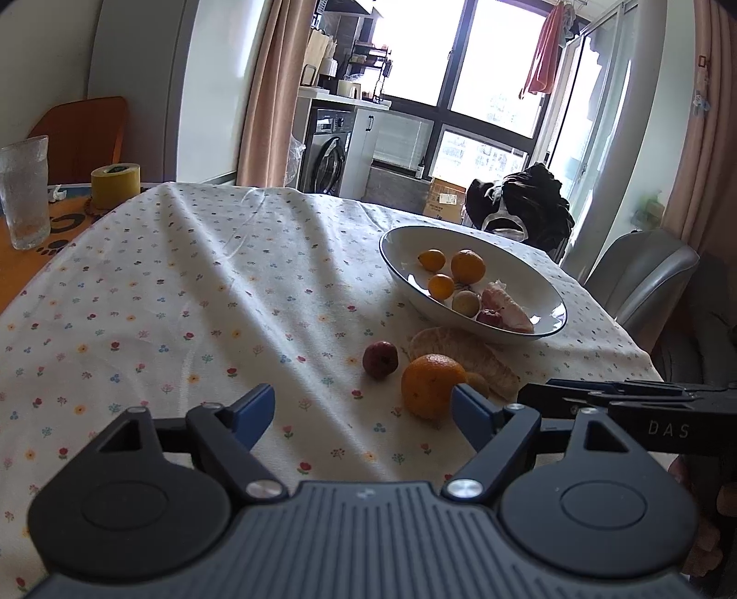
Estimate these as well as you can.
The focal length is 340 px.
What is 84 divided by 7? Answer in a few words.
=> It is 12.
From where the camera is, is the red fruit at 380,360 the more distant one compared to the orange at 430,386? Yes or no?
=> yes
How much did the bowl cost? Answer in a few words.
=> The photo can't tell.
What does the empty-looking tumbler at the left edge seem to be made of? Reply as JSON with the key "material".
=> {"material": "clear glass or plastic"}
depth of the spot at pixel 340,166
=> 2.04m
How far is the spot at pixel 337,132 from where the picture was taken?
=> 1.83m
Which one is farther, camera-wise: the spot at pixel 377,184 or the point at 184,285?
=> the spot at pixel 377,184
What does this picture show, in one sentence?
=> A robot gripper faces a table with a patterned cloth, some fruit and a bowl, in a room with large windows.
